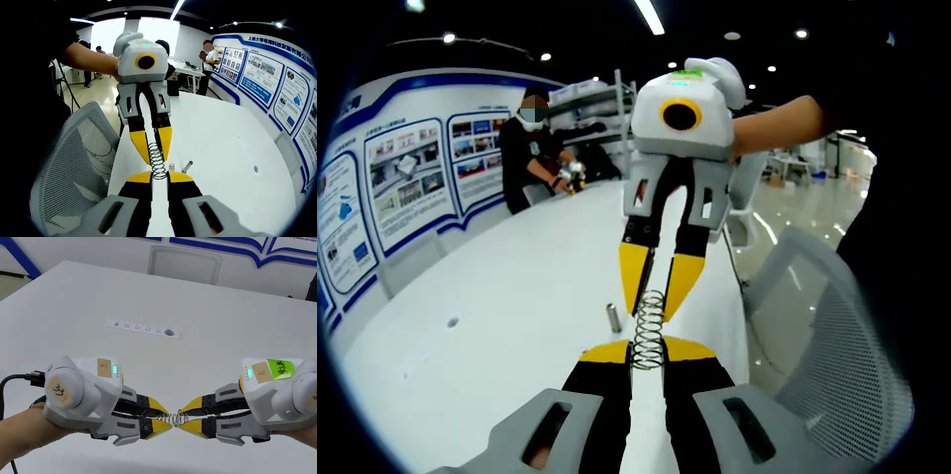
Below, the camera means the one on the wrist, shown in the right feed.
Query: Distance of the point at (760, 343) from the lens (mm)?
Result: About 270 millimetres from the camera.
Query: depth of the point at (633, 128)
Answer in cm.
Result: Approximately 14.2 centimetres.
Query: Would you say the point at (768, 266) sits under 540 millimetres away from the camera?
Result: Yes
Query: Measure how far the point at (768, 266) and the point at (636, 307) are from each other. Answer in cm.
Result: Looks like 29.4 centimetres.
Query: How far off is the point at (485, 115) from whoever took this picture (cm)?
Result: Around 161.9 centimetres.
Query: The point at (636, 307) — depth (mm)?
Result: Looks like 134 millimetres.
